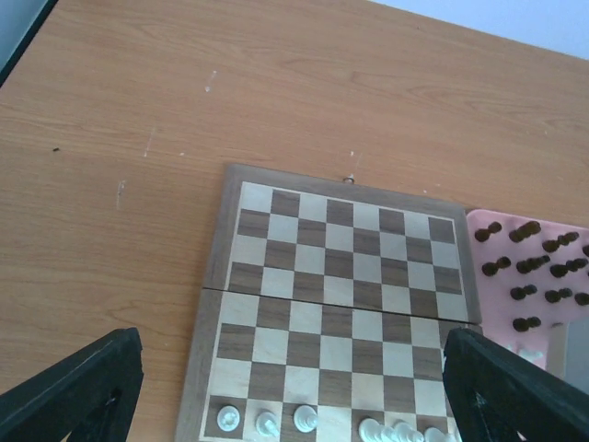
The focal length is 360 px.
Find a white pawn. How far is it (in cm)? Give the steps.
Position in the image: (306, 416)
Opposite edges: (294, 418), (317, 418)
Span in pixels = 317 − 294 = 23 px
Physical span ≈ 1.9 cm
Distance = focal length × physical span ÷ span in pixels = 360 × 1.9 ÷ 23 = 29.7 cm
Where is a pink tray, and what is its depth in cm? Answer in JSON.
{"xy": [500, 308], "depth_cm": 41.1}
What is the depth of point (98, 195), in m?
0.376
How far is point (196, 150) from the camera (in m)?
0.424
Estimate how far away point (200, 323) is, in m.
0.318
